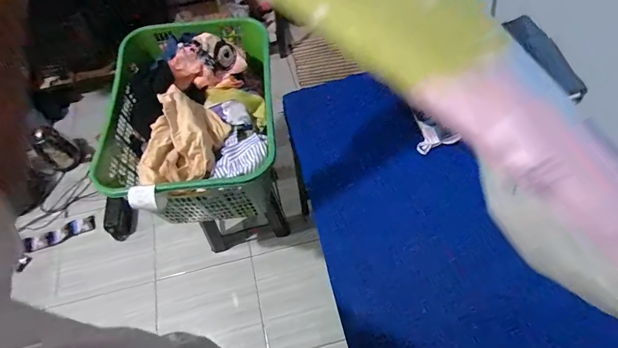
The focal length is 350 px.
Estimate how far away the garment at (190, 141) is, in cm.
85.7
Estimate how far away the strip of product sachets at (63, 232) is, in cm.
155.1
